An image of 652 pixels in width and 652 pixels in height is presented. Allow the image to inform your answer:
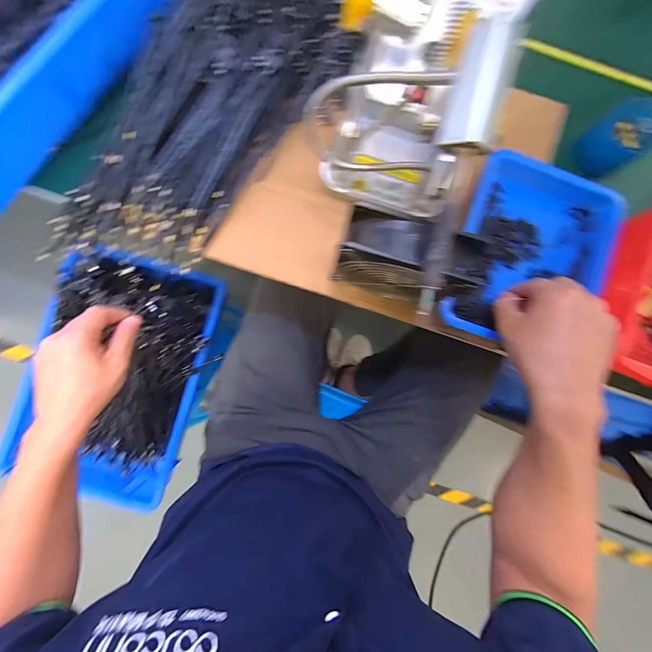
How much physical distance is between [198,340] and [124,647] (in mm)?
405

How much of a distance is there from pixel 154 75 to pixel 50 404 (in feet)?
1.185

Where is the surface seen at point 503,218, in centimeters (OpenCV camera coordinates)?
(21.8, -13.2, 35.7)

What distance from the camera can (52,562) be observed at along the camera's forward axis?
27.7 centimetres

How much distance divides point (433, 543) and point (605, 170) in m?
0.676

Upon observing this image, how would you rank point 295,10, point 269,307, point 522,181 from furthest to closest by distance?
point 269,307, point 522,181, point 295,10

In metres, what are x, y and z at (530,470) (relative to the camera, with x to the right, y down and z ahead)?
(0.197, 0.139, 0.280)

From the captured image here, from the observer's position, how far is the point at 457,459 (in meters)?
0.905

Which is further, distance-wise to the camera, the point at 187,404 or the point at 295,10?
the point at 187,404

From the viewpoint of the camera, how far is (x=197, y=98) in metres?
0.321

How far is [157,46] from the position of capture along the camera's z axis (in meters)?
0.310

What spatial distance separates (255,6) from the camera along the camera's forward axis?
0.307 metres

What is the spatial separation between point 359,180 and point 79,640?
434 mm

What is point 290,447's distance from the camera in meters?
0.440

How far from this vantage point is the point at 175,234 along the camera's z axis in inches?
13.23

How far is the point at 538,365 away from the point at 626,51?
573 millimetres

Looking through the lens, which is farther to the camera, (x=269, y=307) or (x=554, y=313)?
(x=269, y=307)

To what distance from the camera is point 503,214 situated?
36.2 centimetres

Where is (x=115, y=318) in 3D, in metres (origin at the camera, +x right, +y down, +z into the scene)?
(-0.252, -0.009, 0.348)

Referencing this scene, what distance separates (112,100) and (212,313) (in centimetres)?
31.7

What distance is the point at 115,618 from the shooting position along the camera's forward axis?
0.590ft

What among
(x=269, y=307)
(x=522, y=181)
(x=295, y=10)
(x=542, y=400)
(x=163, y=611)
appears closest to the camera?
(x=163, y=611)
